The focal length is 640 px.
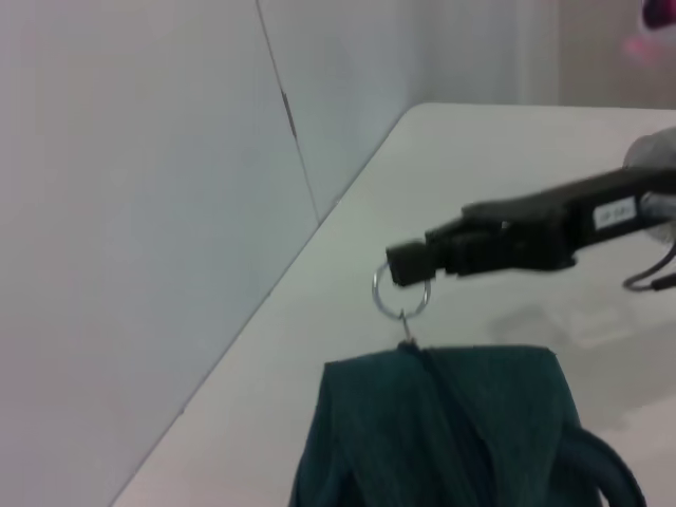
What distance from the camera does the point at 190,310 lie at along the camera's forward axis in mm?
492

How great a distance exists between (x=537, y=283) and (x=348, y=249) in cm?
18.0

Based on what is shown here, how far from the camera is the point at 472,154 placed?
0.718m

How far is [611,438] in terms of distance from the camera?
431 mm

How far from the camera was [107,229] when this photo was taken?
0.403 metres

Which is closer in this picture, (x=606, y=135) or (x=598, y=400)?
(x=598, y=400)

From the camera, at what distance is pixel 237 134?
49.6cm

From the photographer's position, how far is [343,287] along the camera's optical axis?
596 millimetres

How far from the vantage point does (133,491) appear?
47.2 cm

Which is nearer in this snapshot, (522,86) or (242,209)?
(242,209)

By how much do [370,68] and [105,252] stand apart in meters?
0.372

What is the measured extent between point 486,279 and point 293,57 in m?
0.254

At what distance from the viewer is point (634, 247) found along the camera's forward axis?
0.565 metres

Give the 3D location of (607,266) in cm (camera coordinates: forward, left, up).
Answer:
(55.3, -23.6, -0.9)

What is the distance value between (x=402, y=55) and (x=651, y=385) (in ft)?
1.451

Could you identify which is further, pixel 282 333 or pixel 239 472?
pixel 282 333

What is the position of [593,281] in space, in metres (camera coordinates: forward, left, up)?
(0.544, -0.220, -0.021)

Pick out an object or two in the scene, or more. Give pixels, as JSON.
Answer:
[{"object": "bag", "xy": [444, 423]}]
